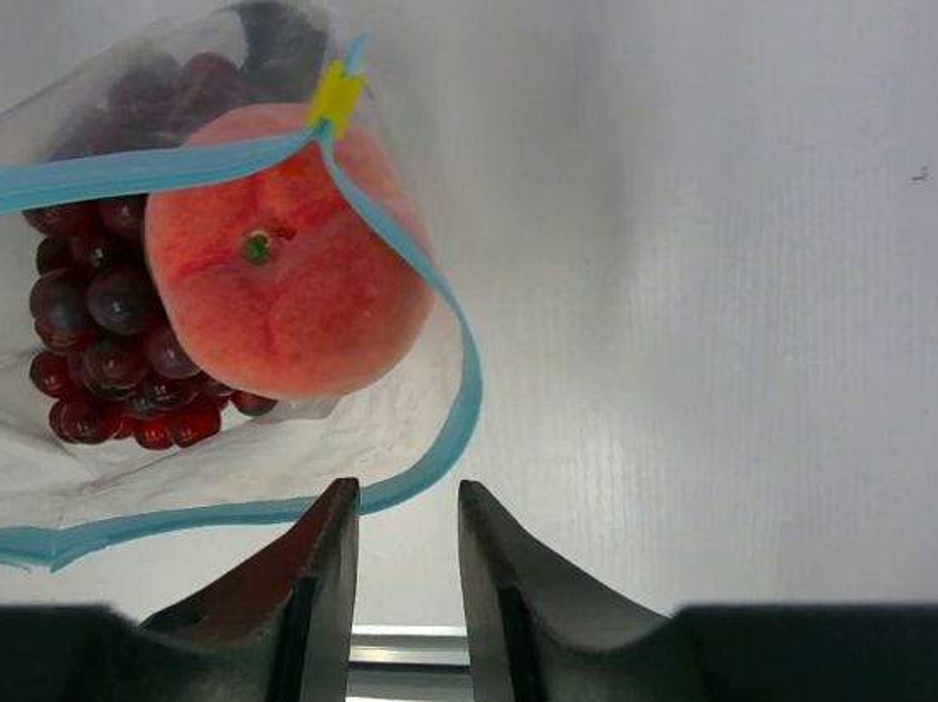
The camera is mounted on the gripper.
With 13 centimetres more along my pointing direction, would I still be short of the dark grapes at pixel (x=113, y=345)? No.
